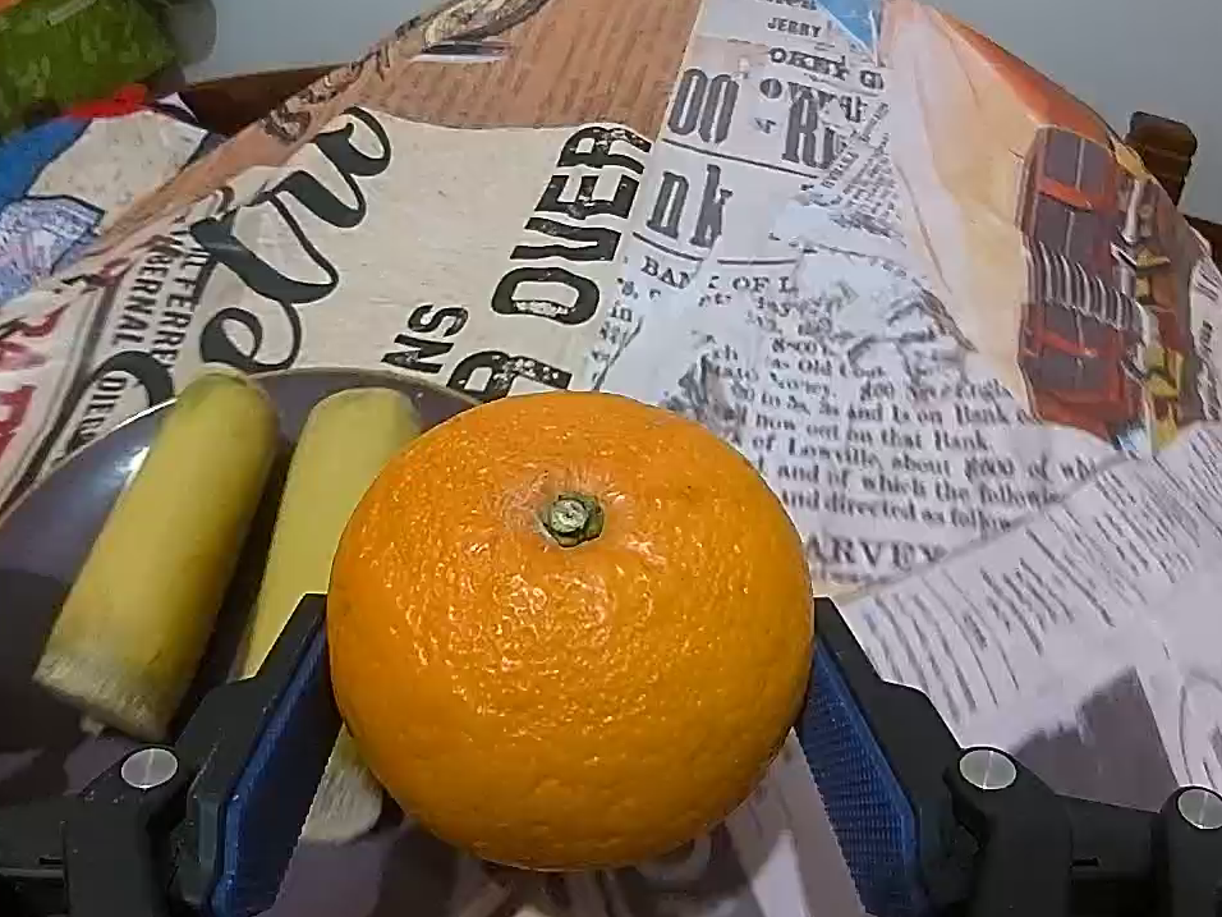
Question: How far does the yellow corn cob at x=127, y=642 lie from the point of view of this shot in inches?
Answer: 6.1 inches

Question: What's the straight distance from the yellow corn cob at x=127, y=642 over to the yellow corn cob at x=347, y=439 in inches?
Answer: 3.0 inches

